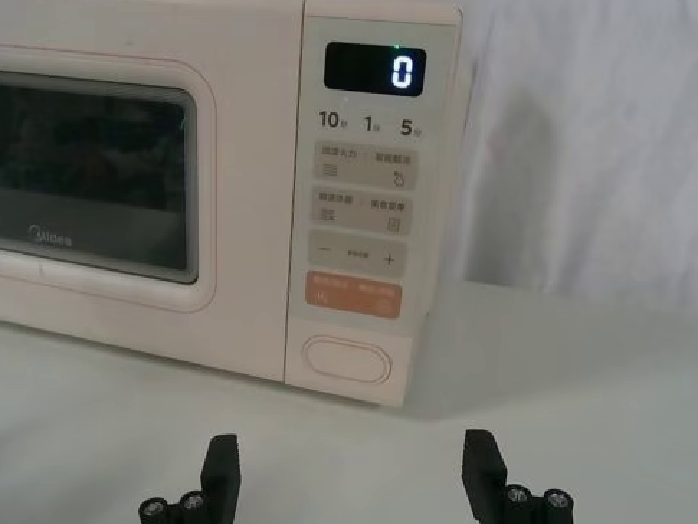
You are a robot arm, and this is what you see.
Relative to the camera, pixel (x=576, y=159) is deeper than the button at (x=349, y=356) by 25.8 cm.
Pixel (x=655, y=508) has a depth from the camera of 33.4 cm.
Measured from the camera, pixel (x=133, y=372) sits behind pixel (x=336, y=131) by 8.4 cm.
